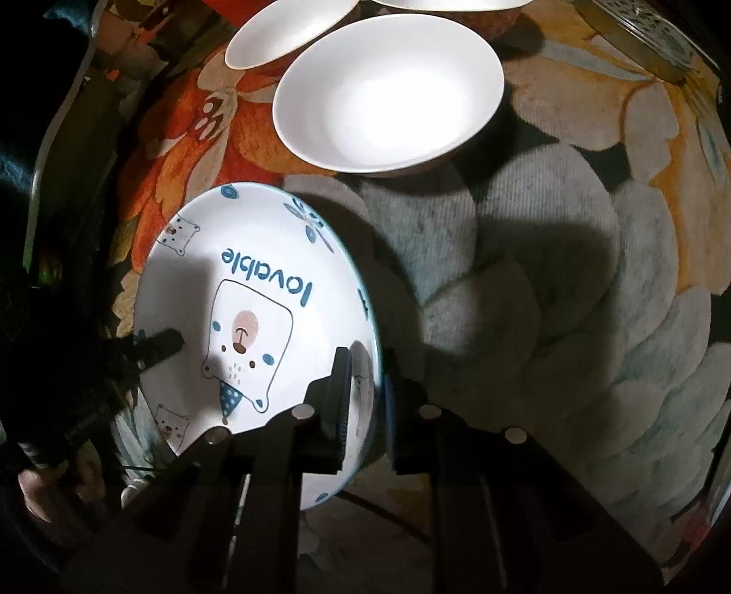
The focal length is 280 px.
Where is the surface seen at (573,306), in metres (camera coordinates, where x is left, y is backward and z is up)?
(-0.105, -0.109, -0.008)

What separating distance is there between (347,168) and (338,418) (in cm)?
8.5

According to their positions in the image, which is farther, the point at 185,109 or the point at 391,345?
the point at 185,109

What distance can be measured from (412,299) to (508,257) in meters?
0.05

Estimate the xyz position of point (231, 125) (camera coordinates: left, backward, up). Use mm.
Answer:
(108, -187, 138)

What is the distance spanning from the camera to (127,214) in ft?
0.78

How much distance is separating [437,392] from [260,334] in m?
0.10

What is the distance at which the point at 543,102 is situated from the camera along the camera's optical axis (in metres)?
0.11

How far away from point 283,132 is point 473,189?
0.10 metres

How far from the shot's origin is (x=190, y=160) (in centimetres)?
20.2

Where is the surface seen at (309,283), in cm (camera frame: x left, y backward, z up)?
(2.6, -14.3, 0.4)

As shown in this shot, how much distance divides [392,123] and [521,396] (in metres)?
0.15

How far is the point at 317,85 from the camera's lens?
0.400 ft

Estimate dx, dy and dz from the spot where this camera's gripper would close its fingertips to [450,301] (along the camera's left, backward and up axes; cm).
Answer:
(-4.2, -0.1, 3.1)

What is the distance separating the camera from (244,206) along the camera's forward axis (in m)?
0.14

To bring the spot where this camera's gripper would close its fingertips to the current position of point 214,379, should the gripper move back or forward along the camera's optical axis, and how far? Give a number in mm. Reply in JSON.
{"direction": "forward", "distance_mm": 36}

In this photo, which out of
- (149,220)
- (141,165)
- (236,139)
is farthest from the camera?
(141,165)

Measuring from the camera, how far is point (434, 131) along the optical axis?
0.12 metres

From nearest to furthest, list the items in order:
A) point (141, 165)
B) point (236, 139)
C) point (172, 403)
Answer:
point (172, 403)
point (236, 139)
point (141, 165)

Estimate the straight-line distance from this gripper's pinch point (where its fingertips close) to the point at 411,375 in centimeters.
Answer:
2.6

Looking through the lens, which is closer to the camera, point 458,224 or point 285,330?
point 458,224

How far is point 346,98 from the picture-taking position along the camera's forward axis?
0.13 meters

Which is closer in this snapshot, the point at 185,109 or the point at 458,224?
the point at 458,224

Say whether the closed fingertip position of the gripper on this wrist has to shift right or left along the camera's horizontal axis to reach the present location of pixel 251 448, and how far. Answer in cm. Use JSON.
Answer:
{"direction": "left", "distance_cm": 3.2}

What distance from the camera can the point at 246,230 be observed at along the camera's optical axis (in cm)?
15.4

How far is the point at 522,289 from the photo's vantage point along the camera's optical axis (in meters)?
0.12

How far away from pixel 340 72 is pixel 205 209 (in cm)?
11.4
